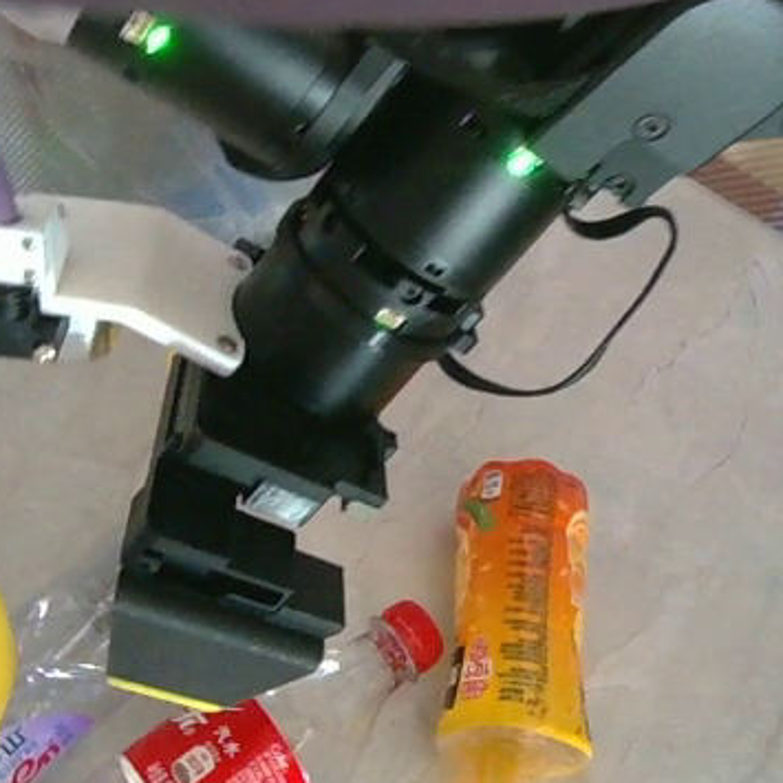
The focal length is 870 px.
An arm moving in from the image's right side grabs the first object it reaches horizontally. Which is it, the orange bottle @ (519, 612) or the red-capped bottle @ (217, 777)?

The orange bottle

If the gripper and the red-capped bottle @ (217, 777) were listed in the camera's left-to-right order, would the red-capped bottle @ (217, 777) come last?

No

